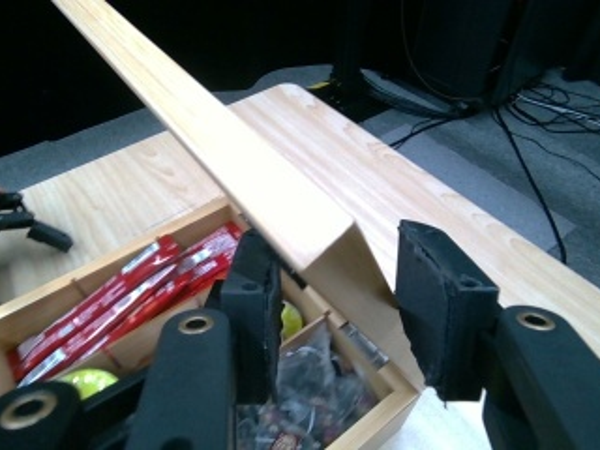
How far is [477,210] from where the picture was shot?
0.453m

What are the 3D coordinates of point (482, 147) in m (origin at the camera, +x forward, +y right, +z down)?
(1.548, 0.701, -0.298)

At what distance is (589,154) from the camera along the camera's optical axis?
150.6 cm

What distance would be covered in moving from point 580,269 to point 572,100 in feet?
3.076

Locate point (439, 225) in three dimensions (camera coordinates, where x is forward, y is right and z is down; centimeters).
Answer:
(44.0, 15.2, 0.1)

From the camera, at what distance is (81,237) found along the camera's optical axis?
0.436 meters

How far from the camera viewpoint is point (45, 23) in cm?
111.6

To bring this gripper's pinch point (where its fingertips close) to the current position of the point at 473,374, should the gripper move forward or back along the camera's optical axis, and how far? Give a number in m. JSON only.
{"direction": "back", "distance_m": 0.037}

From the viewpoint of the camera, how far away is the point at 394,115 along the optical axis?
66.68 inches

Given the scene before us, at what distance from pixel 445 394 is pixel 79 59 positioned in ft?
4.718

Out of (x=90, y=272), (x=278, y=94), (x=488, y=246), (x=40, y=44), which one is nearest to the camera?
(x=90, y=272)

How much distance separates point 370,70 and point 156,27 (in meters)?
0.886

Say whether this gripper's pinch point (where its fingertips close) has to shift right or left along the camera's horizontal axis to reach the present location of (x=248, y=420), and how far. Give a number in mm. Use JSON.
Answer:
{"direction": "left", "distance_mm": 45}

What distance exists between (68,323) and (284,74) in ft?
5.199

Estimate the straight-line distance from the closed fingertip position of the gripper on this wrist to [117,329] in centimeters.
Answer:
24.4

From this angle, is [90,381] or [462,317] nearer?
[462,317]

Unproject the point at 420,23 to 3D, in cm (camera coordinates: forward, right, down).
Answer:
(148.4, 44.5, -74.1)

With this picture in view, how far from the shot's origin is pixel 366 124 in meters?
1.655

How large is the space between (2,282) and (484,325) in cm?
46.3

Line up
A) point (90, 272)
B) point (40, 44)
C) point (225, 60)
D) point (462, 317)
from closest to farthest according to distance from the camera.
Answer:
point (462, 317)
point (90, 272)
point (40, 44)
point (225, 60)

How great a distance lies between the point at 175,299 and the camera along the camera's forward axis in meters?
0.309

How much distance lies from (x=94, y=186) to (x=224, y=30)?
1115mm

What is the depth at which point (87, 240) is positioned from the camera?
1.418ft

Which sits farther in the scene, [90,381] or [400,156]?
[400,156]

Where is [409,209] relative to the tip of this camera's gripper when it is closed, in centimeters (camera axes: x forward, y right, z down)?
(34.5, 11.4, -2.4)

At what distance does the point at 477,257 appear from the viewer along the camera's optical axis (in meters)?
0.411

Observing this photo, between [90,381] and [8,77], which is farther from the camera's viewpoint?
[8,77]
